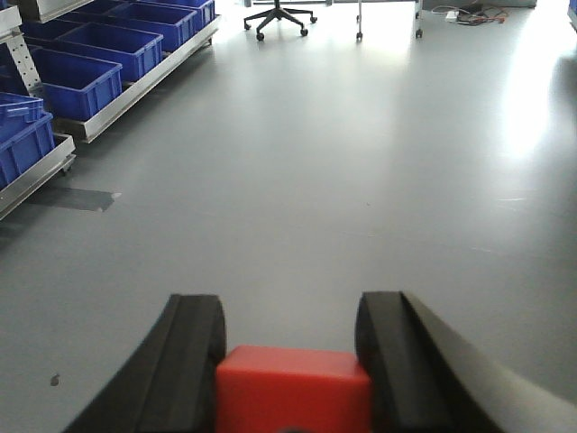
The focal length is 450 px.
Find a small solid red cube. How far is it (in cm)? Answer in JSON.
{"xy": [273, 390], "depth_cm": 9.7}
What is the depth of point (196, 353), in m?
0.10
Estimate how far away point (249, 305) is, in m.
1.39
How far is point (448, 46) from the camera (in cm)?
307.6
